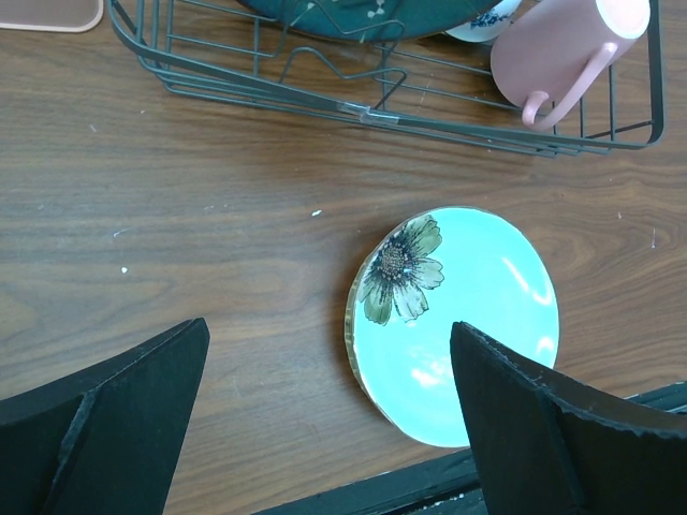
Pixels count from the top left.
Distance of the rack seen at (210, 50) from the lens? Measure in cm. 32.8
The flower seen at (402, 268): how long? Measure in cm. 9.7
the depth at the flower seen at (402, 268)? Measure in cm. 34.7
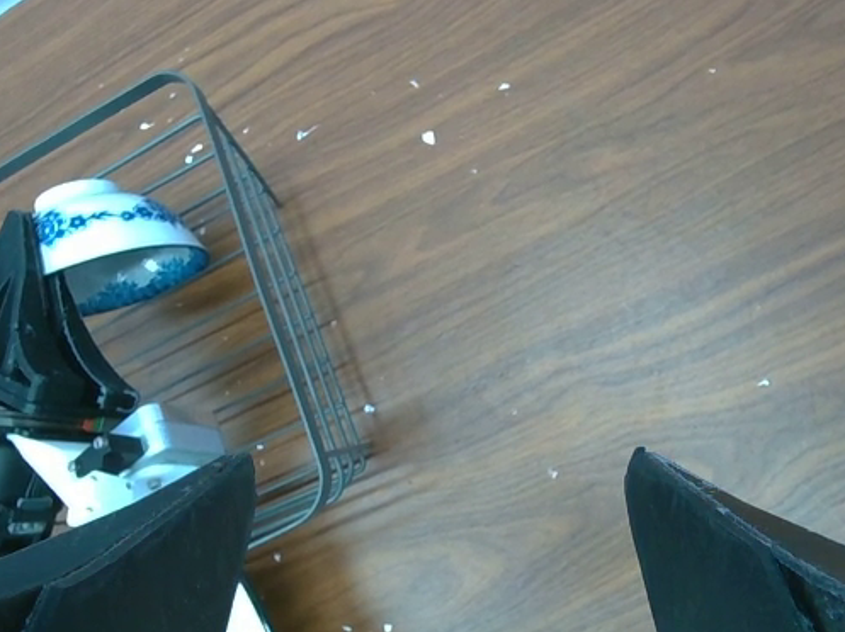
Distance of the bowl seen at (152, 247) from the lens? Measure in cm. 36.4
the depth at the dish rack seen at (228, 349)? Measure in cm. 45.9
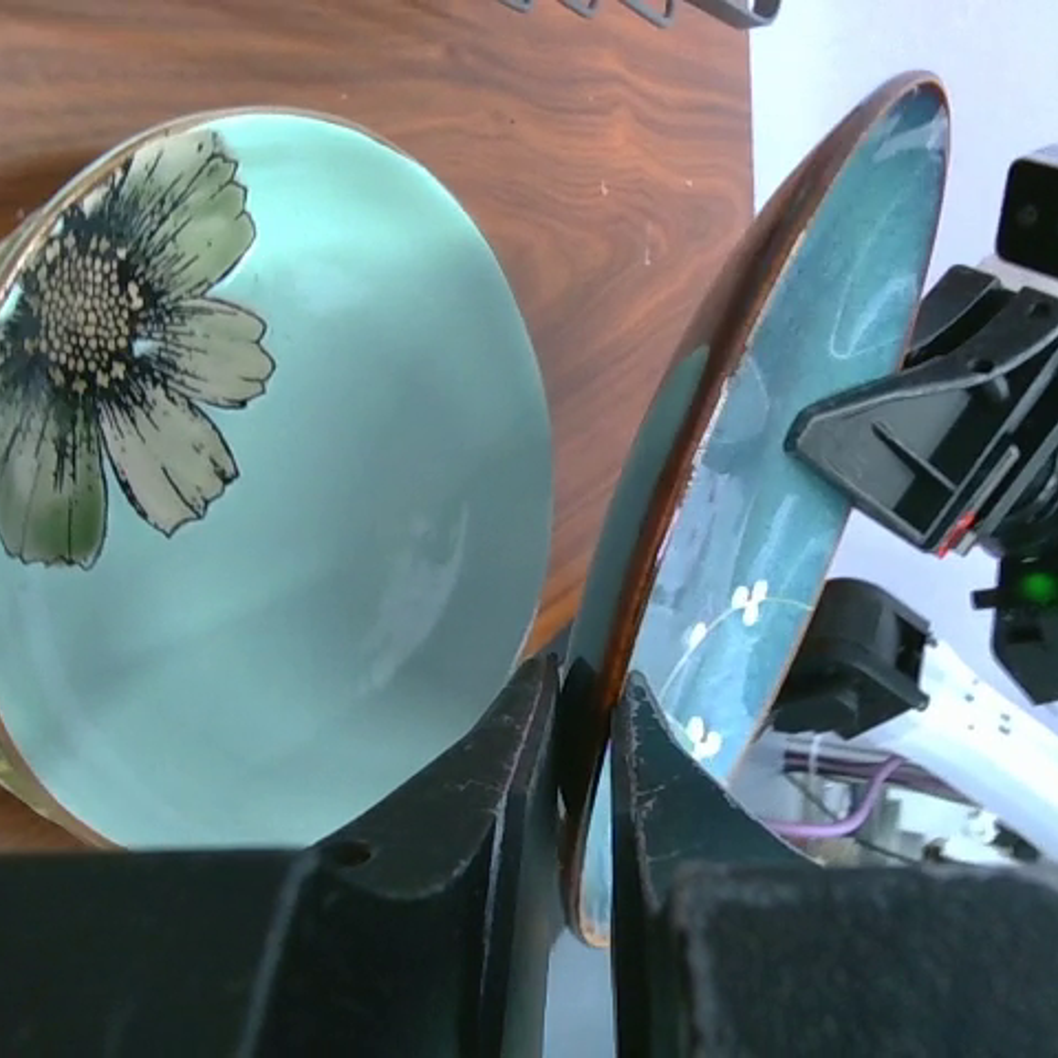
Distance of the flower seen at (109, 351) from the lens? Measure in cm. 18.1
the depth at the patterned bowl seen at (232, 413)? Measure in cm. 21.2
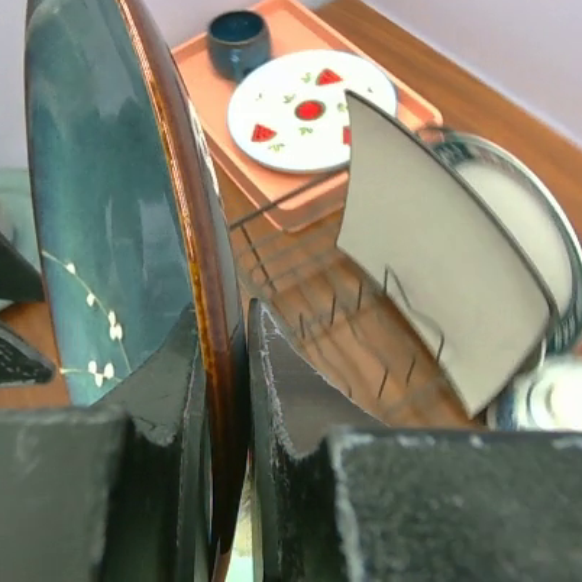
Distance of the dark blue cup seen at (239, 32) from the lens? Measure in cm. 76.3
